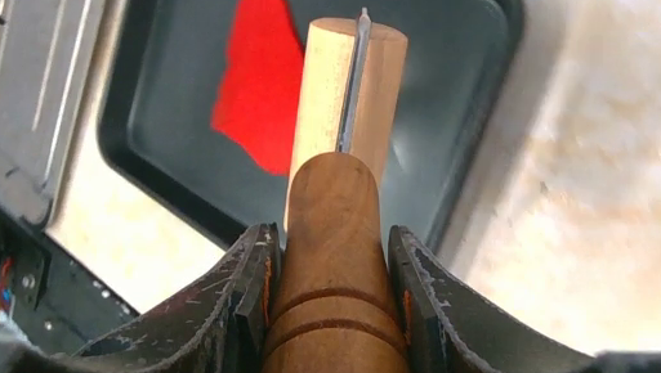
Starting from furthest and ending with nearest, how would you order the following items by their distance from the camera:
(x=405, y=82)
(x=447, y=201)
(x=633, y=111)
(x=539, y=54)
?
1. (x=405, y=82)
2. (x=447, y=201)
3. (x=539, y=54)
4. (x=633, y=111)

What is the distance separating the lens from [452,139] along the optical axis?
336 millimetres

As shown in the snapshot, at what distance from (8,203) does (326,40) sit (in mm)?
589

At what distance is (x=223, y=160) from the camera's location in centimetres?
45.2

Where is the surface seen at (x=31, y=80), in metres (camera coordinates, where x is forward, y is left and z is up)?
(0.619, 0.330, 0.118)

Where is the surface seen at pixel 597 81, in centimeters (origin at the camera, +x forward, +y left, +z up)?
(28.9, -14.3, 5.6)

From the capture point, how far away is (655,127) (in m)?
0.275

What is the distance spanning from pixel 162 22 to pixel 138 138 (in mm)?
108

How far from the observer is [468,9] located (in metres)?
0.328

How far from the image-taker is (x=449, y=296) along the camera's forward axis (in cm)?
9.4

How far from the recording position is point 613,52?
28.4 cm

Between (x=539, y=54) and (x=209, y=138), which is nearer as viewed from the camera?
(x=539, y=54)

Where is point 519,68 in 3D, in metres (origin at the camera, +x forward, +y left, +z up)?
(0.312, -0.109, 0.068)

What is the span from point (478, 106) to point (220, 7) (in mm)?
244

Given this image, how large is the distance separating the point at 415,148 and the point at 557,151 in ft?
0.285

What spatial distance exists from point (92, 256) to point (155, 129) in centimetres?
16.0

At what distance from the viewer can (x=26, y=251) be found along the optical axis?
2.037ft

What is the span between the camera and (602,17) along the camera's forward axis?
286 millimetres

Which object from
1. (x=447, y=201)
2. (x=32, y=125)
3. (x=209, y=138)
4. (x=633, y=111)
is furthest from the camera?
(x=32, y=125)

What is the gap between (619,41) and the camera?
11.09 inches

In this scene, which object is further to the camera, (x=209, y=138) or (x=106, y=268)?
(x=106, y=268)

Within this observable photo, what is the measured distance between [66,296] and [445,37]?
471mm

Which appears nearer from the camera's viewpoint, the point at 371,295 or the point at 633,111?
the point at 371,295
